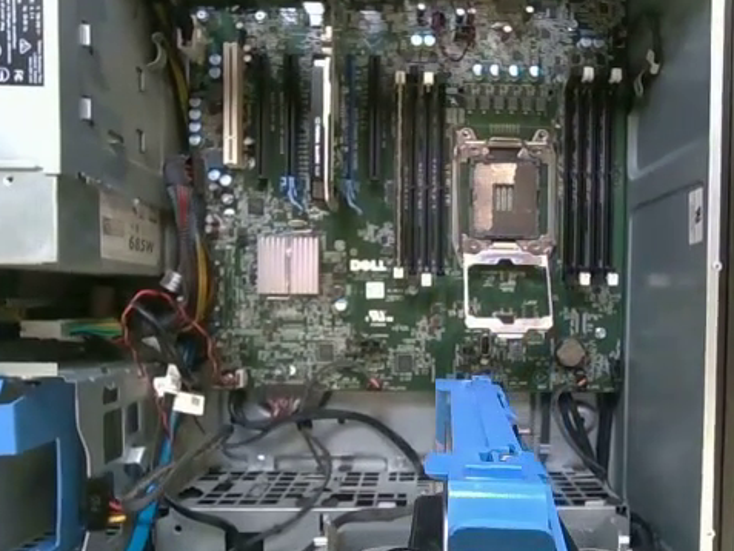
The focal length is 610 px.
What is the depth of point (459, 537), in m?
0.11
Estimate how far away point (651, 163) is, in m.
0.42
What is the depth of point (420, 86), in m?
0.45
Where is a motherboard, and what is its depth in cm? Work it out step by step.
Location: (410, 157)
Edge pixels: (205, 183), (622, 183)
Span in pixels = 622 − 205 = 417 px
Actual span ≈ 30.8 cm
Depth = focal length × actual span ÷ span in pixels = 610 × 30.8 ÷ 417 = 45.1 cm
